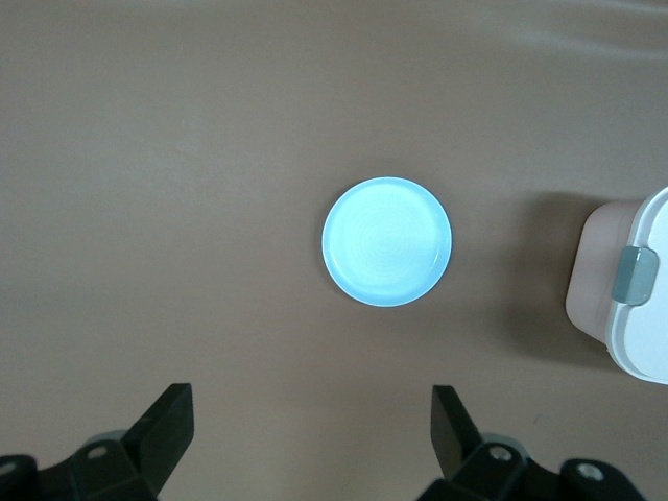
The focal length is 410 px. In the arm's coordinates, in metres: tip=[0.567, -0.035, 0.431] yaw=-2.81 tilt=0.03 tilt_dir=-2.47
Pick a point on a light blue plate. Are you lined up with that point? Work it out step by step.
Light blue plate: at (388, 232)
Spot straight below the gripper: (321, 274)
Error right in the picture ≈ 0.099 m
Error up in the picture ≈ 0.060 m
Picture right, in the arm's axes = (cos(yaw), sin(yaw)) = (cos(-2.81), sin(-2.81)) = (-0.946, -0.326)
Picture up, in the arm's axes = (-sin(yaw), cos(yaw)) = (0.326, -0.946)
Move = error right * picture right + error up * picture up = 0.099 * (-0.946, -0.326) + 0.060 * (0.326, -0.946) = (-0.074, -0.089) m
Goal = tip + move = (0.567, -0.035) + (-0.074, -0.089) = (0.493, -0.124) m
Length of the move = sqrt((-0.074)^2 + (-0.089)^2) = 0.116 m
Lined up (within 0.02 m)? 0.116 >= 0.02, so no
